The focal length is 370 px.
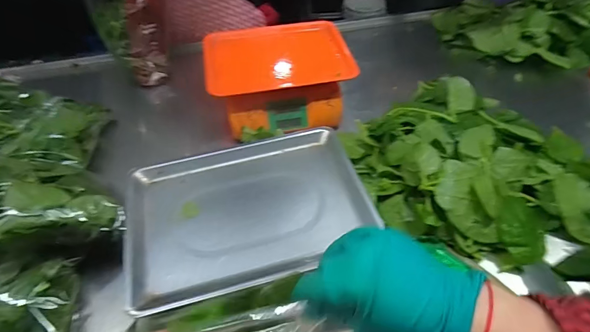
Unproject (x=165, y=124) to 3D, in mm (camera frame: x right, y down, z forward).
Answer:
(-318, -103, 904)

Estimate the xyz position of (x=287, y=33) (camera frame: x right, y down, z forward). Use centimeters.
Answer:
(-1.7, -28.7, 79.4)

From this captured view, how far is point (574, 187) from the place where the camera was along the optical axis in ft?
2.08

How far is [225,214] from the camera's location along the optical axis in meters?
0.54

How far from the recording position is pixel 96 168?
72.9 cm

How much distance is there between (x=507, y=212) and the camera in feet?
1.88

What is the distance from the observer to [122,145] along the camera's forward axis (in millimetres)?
809

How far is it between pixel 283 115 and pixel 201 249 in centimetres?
33.6

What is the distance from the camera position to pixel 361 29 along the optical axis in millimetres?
1018

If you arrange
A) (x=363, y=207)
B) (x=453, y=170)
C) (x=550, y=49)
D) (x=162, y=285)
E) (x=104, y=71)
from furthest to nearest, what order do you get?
(x=104, y=71)
(x=550, y=49)
(x=453, y=170)
(x=363, y=207)
(x=162, y=285)

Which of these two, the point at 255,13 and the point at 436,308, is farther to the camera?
the point at 255,13

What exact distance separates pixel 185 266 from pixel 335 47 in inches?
20.59

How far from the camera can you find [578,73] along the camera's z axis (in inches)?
34.28

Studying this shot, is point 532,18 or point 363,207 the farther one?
point 532,18

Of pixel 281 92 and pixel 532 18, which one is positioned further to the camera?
pixel 532 18

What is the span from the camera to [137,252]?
485mm

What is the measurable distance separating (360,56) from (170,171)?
60.1 cm

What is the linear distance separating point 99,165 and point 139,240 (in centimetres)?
32.1

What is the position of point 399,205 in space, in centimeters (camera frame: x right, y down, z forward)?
(18.1, 6.8, 63.5)

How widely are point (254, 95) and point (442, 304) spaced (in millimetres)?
551

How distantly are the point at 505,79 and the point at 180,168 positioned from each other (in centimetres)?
80.8

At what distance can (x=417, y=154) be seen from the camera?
60.8cm

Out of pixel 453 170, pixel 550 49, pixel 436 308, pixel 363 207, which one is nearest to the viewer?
pixel 436 308
